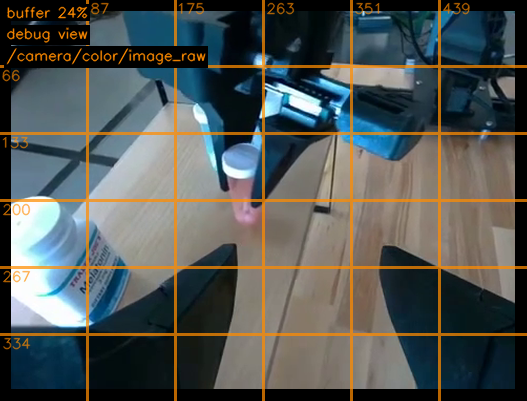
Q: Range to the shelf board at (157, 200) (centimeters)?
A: 30.0cm
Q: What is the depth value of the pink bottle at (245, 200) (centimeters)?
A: 25.1cm
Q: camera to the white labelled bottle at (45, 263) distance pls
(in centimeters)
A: 17.9cm
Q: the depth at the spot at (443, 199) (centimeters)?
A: 45.0cm
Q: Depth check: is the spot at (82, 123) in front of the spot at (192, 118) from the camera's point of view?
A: no
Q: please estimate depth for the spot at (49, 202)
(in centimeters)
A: 19.0cm
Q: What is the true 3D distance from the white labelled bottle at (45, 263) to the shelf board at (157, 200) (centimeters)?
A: 12.6cm
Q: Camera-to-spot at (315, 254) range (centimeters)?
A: 41.7cm
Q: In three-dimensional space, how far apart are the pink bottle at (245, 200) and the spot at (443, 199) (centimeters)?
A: 32.7cm
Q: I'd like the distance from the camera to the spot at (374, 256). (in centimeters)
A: 40.4cm
